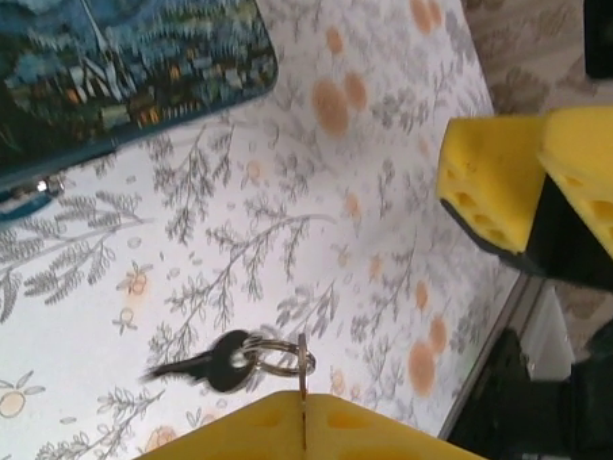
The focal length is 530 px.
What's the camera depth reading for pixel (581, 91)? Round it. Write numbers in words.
sixty-one centimetres
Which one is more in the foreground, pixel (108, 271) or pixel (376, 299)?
pixel (108, 271)
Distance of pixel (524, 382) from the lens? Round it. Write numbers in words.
forty-five centimetres
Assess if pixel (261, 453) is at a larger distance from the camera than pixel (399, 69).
nope
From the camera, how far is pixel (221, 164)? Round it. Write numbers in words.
twenty-seven centimetres
